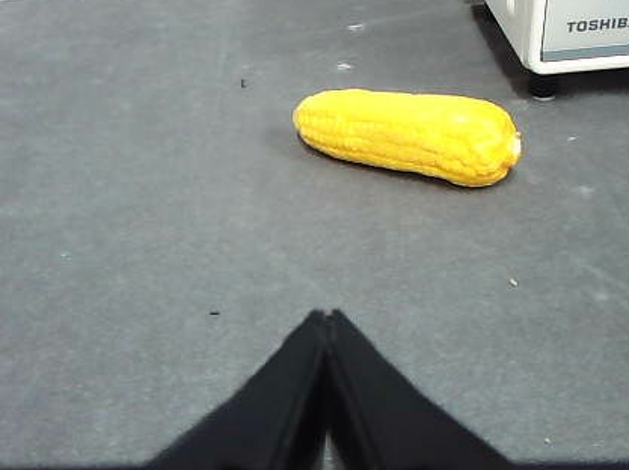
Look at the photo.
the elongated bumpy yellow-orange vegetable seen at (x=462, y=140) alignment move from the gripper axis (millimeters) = right: 68, down: 23
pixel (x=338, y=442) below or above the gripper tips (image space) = below
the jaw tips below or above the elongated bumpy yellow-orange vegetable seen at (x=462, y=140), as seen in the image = below
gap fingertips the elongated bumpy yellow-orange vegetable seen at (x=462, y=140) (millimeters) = 237
